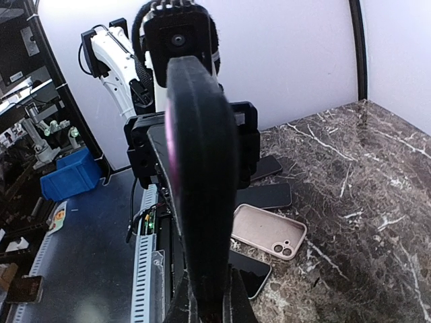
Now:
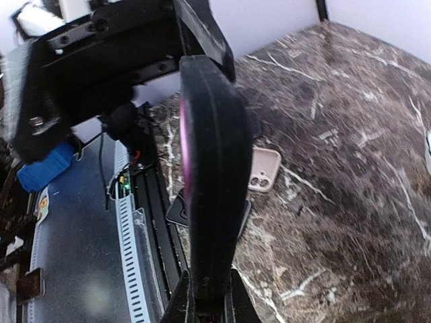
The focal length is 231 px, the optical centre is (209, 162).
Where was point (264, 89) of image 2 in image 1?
[299, 160]
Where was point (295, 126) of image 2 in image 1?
[323, 202]
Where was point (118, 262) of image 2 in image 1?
[128, 296]
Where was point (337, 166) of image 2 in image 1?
[356, 245]
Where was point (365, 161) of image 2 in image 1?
[382, 244]
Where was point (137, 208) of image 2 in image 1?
[157, 249]
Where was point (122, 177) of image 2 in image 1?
[148, 216]
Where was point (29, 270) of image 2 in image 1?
[28, 275]
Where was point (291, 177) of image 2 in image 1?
[312, 250]
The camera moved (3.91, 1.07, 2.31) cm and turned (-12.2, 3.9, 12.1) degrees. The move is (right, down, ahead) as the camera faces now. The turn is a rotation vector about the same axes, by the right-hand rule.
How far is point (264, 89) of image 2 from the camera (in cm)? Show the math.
Same point in image 1: (299, 160)
Lens distortion: too large to triangulate
Depth by eye ≈ 52.6 cm
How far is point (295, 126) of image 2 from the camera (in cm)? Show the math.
Same point in image 1: (323, 202)
Lens distortion: too large to triangulate
Depth by eye ≈ 42.0 cm
